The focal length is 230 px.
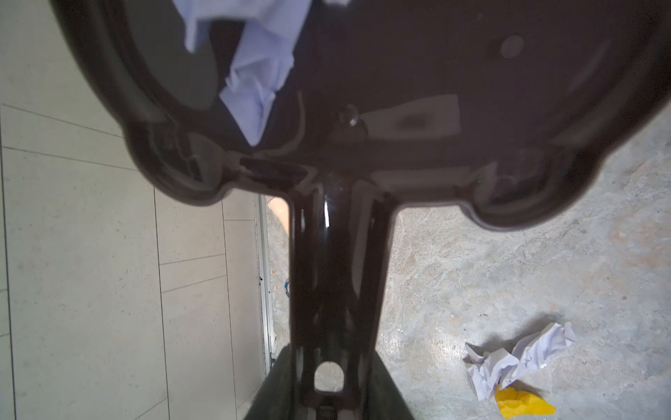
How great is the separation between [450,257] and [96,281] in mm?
454

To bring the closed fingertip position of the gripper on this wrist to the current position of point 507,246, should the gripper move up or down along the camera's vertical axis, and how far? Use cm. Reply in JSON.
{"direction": "up", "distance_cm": 2.3}

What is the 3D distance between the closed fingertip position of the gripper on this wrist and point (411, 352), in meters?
0.331

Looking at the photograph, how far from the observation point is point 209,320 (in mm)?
401

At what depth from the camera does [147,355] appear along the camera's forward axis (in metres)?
0.311

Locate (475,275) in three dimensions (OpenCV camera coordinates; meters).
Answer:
(0.214, 0.069, 0.332)

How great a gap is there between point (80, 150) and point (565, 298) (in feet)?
1.992

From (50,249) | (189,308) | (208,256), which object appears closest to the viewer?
(50,249)

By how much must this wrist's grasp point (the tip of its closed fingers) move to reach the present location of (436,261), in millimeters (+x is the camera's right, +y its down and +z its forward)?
(168, 1, 255)

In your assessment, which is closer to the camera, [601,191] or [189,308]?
[601,191]

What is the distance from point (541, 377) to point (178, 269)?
526 mm

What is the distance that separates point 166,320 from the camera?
336mm

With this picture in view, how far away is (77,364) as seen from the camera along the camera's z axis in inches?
9.78

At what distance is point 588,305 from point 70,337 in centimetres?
59.7

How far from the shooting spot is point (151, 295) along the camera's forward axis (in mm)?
322

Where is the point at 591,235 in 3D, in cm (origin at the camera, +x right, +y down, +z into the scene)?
(32.8, 1.2, 28.7)

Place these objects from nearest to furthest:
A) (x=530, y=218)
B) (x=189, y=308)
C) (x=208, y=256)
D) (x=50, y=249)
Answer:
(x=530, y=218)
(x=50, y=249)
(x=189, y=308)
(x=208, y=256)

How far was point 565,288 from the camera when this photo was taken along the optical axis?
297 mm

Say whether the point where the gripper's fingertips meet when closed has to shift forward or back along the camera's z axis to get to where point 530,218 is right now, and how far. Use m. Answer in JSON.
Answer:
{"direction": "back", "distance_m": 0.031}

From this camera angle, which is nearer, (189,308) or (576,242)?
(576,242)

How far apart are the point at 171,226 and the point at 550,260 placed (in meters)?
0.527

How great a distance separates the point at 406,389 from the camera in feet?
1.206

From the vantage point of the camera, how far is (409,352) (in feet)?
1.199

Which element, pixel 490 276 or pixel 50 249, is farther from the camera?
pixel 490 276

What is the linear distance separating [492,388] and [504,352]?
0.052 metres

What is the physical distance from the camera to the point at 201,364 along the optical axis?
1.254 ft

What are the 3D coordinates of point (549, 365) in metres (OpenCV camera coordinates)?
(0.293, 0.171, 0.303)
